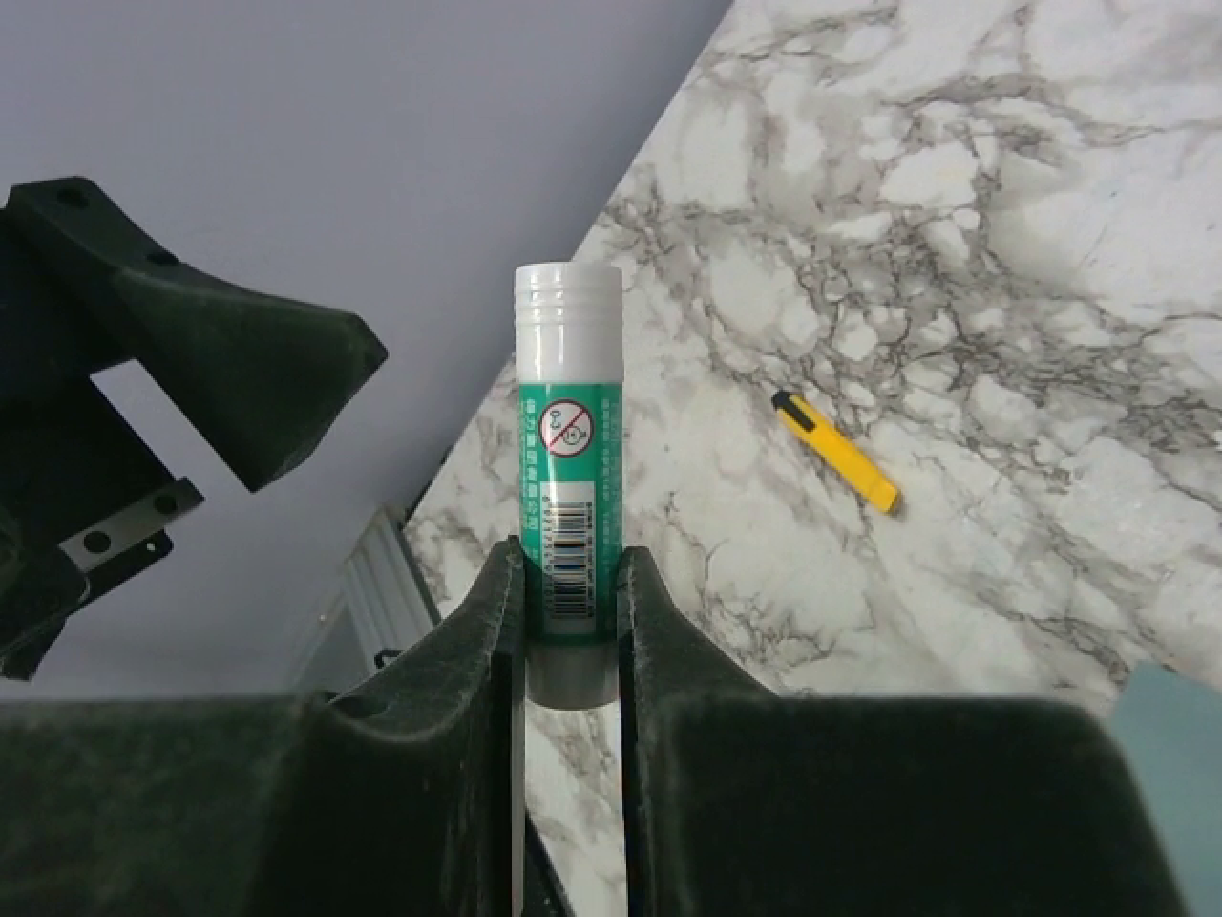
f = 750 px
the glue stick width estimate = 0.018m
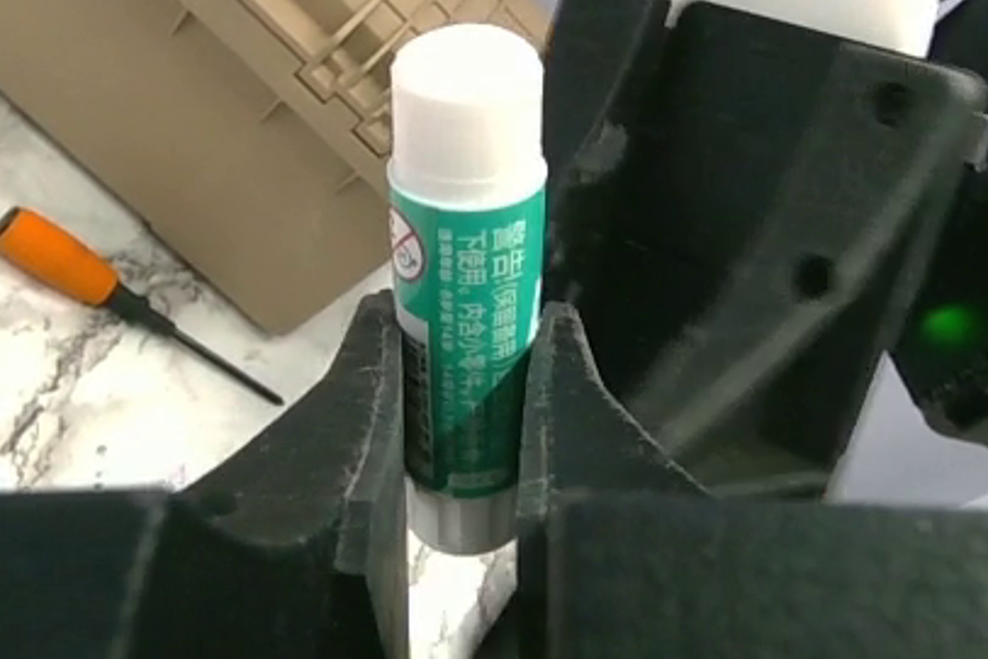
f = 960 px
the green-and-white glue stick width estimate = 0.019m
